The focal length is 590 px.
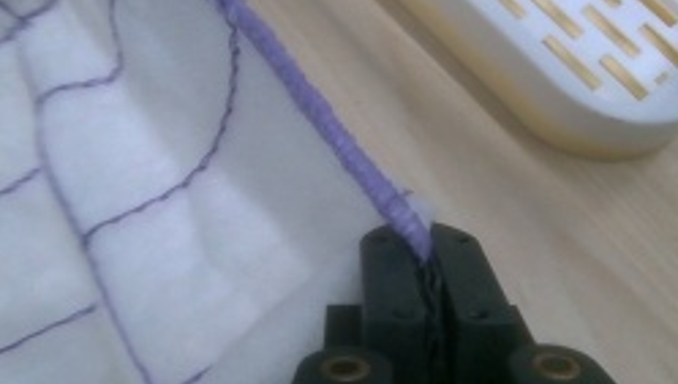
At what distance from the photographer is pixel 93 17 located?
0.623 feet

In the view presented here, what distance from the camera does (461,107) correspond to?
7.39 inches

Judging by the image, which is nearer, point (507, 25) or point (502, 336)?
point (502, 336)

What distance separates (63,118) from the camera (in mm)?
181

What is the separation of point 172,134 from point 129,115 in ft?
0.052

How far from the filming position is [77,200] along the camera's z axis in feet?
0.562

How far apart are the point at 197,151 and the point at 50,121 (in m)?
0.048

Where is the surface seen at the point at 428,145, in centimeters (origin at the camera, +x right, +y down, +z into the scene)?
(2.8, -1.4, 18.3)

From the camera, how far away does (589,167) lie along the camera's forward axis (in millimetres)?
181

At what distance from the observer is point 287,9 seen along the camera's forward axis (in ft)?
0.656

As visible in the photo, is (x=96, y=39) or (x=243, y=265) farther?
(x=96, y=39)

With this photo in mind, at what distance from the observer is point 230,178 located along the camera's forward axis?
165 millimetres

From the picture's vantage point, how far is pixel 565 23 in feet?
0.605

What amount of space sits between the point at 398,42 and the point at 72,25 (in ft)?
0.338

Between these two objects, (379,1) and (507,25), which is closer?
(507,25)

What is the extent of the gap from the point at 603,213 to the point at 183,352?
12.7 cm

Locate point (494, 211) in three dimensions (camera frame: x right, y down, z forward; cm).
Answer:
(4.6, 0.6, 17.6)

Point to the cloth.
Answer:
[53,178]
